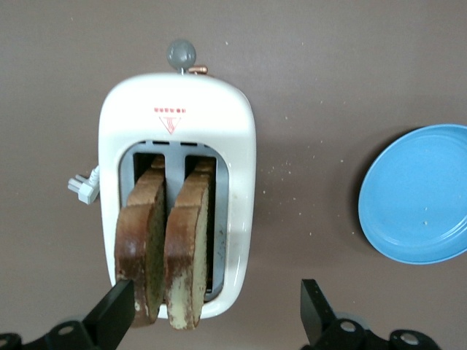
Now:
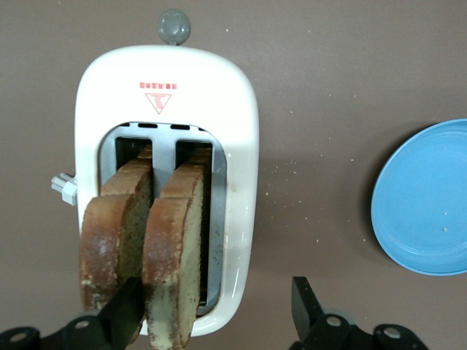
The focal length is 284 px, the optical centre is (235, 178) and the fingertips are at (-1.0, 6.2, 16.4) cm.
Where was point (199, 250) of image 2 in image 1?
[206, 246]
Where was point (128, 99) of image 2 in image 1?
[144, 121]
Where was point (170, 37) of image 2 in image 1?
[178, 64]
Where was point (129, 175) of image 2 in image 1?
[148, 186]
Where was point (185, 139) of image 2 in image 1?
[193, 154]
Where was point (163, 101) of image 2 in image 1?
[174, 123]
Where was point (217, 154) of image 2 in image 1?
[220, 166]
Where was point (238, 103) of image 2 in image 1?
[238, 123]
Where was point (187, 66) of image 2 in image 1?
[194, 93]
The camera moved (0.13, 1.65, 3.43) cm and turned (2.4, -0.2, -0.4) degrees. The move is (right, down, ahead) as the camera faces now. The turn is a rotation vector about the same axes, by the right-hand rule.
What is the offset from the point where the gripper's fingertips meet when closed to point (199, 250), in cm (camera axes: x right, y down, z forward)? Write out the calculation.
Same point in image 1: (206, 246)
Lens distortion: small
With the camera's turn undone = (206, 246) rotated by (-2.4, 0.2, 0.4) degrees = (206, 258)
Parallax in y = 258 - 250 = 8 px, too small to triangulate
Depth: about 19.8 cm
Right of the camera = (x - centre x) * depth / focal length = (199 - 235) * 19.8 / 284 = -2.5 cm
Down from the camera = (y - centre y) * depth / focal length = (250 - 178) * 19.8 / 284 = 5.0 cm
Offset = (right, down, depth) - fingertips = (-2.5, 5.0, 19.8) - (-1.0, 6.2, 16.4) = (-1.5, -1.2, 3.4) cm
Is that point where the fingertips would close? no
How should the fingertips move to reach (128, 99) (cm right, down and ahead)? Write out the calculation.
Same point in image 1: (144, 121)
Lens distortion: small
With the camera's turn undone = (144, 121) rotated by (-2.4, 0.2, 0.4) degrees = (146, 133)
Parallax in y = 133 - 99 = 34 px
Pixels from centre = 133 - 178 = -45 px
Depth = (focal length * move down - pixels from centre * move ahead) / parallax = (284 * 1.65 - (-45) * 3.43) / 34 = (468.6 - (-154.35)) / 34 = 622.95 / 34 = 18.3 cm
Right of the camera = (x - centre x) * depth / focal length = (128 - 235) * 18.3 / 284 = -6.9 cm
Down from the camera = (y - centre y) * depth / focal length = (99 - 178) * 18.3 / 284 = -5.1 cm
Offset = (right, down, depth) - fingertips = (-6.9, -5.1, 18.3) - (-1.0, 6.2, 16.4) = (-5.9, -11.3, 1.9) cm
Is that point where the fingertips would close? no
